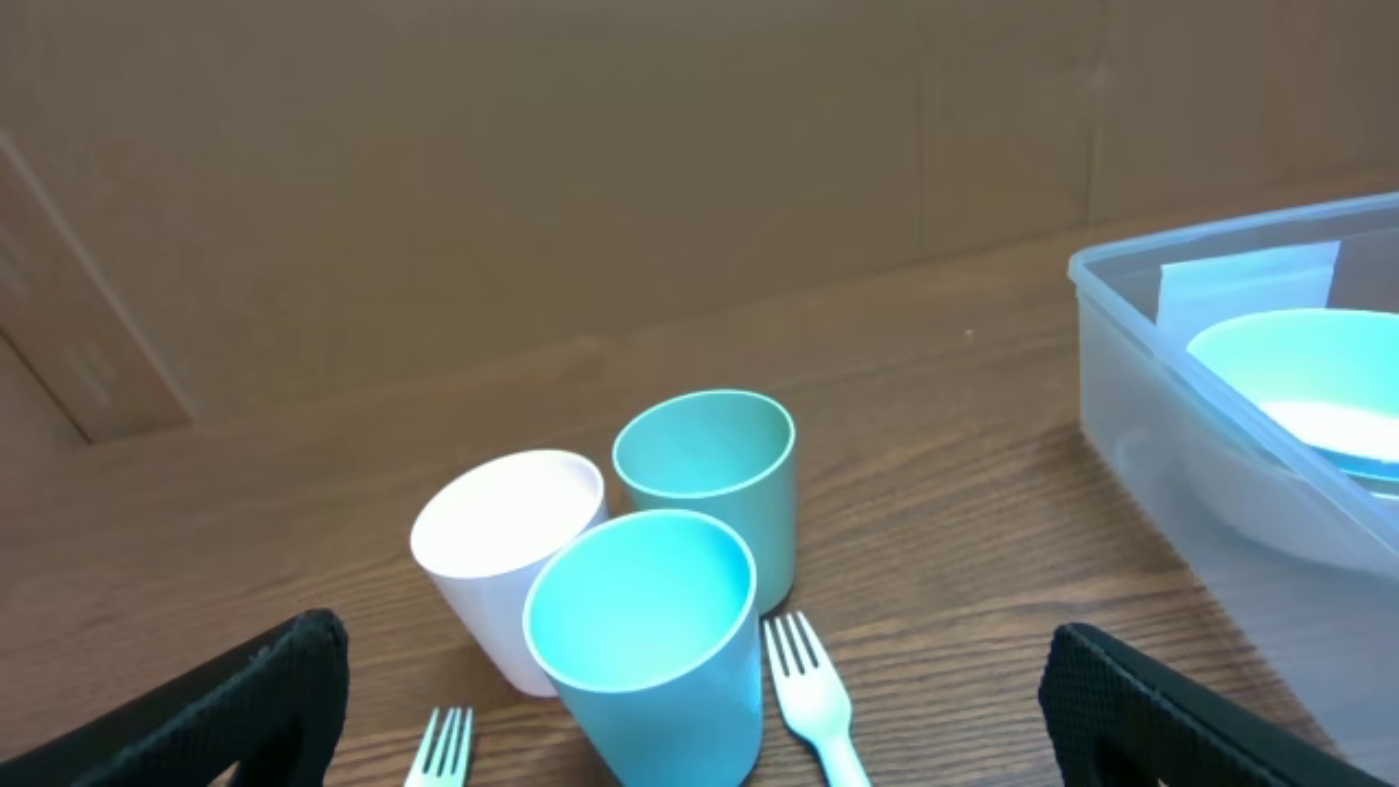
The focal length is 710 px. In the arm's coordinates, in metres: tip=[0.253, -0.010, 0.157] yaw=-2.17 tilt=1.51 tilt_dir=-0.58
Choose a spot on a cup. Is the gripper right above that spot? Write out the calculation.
Cup: at (503, 517)
Going straight down, the gripper lands: below the image
Gap right in the image ~ -0.105 m
Gap up in the image ~ 0.169 m
Image right, in the arm's axes = (cos(yaw), sin(yaw)) = (cos(-2.17), sin(-2.17)) = (-0.564, -0.826)
Image up, in the arm's axes = (-sin(yaw), cos(yaw)) = (0.826, -0.564)
Move = gap right * image right + gap up * image up = -0.105 * (-0.564, -0.826) + 0.169 * (0.826, -0.564) = (0.199, -0.009) m
New position = tip + move = (0.253, -0.010) + (0.199, -0.009) = (0.452, -0.019) m
Length of the move = sqrt(0.199**2 + (-0.009)**2) = 0.199 m
Lined up (within 0.02 m)? 0.199 >= 0.02, so no
